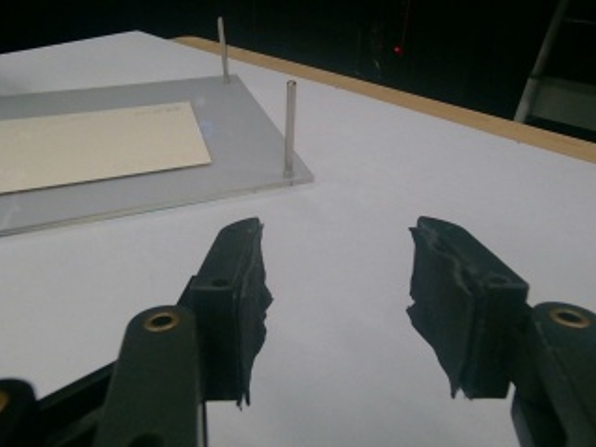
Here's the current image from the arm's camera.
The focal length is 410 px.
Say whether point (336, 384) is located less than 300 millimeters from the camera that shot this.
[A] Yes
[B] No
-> [A]
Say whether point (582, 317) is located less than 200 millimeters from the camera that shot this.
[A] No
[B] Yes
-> [B]
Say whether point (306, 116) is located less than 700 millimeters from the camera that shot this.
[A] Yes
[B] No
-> [A]
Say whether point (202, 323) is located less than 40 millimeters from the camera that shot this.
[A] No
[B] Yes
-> [A]
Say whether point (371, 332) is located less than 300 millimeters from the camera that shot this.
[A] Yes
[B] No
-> [A]
